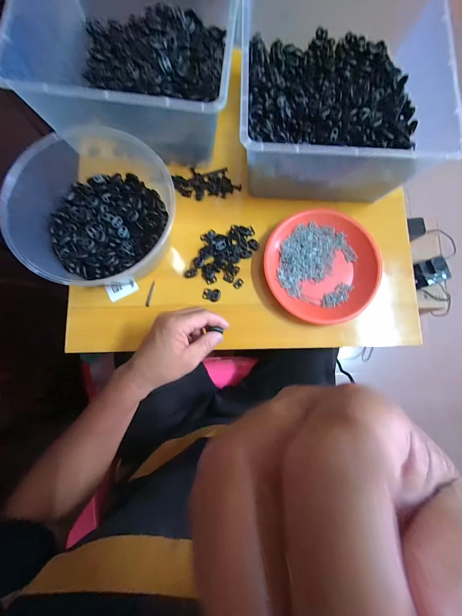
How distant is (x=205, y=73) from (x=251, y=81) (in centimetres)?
8.1

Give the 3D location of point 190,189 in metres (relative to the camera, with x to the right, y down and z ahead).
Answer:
(-0.073, -0.212, 0.453)

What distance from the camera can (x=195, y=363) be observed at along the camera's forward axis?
31.6 centimetres

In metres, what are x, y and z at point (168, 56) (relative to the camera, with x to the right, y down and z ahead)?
(-0.105, -0.426, 0.428)

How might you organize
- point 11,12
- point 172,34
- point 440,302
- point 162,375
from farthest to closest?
point 440,302
point 172,34
point 11,12
point 162,375

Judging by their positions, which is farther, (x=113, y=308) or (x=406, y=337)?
(x=406, y=337)

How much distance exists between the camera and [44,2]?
14.64 inches

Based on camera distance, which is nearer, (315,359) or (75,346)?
(75,346)

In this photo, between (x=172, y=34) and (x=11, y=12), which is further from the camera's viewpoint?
(x=172, y=34)

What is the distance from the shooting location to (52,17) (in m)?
0.388

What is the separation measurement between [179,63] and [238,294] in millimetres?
406

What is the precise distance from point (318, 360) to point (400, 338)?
16.6cm

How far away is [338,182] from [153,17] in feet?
1.426

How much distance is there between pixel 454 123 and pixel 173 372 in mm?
492

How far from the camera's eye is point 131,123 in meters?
0.415

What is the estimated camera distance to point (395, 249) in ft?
1.559

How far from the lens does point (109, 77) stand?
45.3cm

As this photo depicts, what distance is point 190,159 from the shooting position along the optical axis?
46.0 centimetres

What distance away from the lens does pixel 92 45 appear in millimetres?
466

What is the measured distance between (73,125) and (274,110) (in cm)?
33.6

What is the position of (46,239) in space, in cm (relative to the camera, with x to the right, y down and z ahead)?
(-28.6, -10.6, 39.2)

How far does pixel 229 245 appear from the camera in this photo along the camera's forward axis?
0.434 metres

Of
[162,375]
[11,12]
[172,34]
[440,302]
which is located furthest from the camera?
[440,302]
